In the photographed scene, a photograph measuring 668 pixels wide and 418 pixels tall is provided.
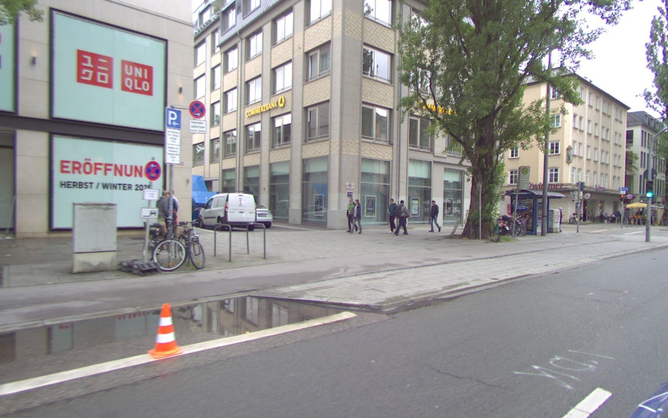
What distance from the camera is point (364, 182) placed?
23.9m

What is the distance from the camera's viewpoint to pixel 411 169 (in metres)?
26.3

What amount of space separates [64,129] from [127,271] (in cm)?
855

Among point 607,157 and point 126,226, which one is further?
point 607,157

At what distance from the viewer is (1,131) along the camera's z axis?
43.6 feet

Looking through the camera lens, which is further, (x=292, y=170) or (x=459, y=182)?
(x=459, y=182)

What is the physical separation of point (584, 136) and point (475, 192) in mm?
35424

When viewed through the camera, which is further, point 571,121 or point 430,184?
point 571,121

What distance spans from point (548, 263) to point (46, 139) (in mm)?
16258

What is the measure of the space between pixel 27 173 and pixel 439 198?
23291 millimetres

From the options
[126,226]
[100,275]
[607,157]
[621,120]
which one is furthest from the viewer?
[621,120]

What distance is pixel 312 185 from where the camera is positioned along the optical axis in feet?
81.8

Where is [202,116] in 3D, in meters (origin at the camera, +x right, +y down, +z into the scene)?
(-3.08, -2.10, 9.25)

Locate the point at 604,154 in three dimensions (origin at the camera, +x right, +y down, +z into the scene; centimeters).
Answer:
(3388, -657, 4926)

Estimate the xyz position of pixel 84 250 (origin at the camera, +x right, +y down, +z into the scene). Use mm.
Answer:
(-5046, 815, 7983)

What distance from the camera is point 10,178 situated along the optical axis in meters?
14.5

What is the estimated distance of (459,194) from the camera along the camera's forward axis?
3071cm

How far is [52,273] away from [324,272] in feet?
17.8

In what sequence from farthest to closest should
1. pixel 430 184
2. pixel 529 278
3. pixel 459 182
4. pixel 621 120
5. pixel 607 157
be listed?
pixel 621 120 > pixel 607 157 > pixel 459 182 > pixel 430 184 > pixel 529 278

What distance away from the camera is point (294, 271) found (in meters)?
8.62

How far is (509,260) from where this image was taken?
37.0 ft

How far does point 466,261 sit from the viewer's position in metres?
11.0

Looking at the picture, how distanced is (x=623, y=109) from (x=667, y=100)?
12731mm
